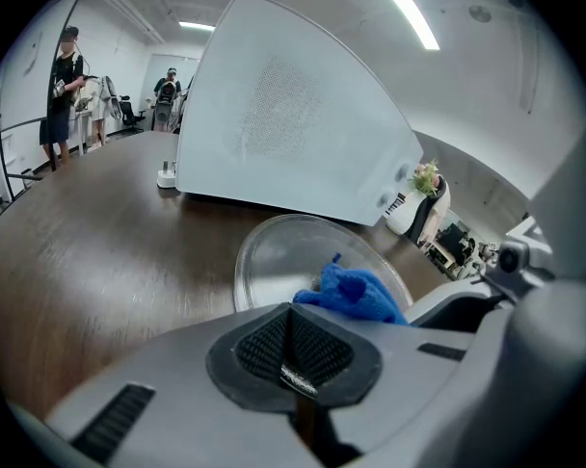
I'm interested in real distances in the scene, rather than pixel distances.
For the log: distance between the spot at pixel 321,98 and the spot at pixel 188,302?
24.8 cm

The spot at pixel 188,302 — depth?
9.2 cm

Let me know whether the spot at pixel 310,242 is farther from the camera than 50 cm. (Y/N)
N

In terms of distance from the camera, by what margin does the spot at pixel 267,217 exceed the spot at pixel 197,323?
13.9 cm

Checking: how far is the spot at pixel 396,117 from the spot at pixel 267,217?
28.1 cm

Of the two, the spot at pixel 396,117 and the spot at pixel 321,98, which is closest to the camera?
The spot at pixel 321,98

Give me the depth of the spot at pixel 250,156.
15.7 cm

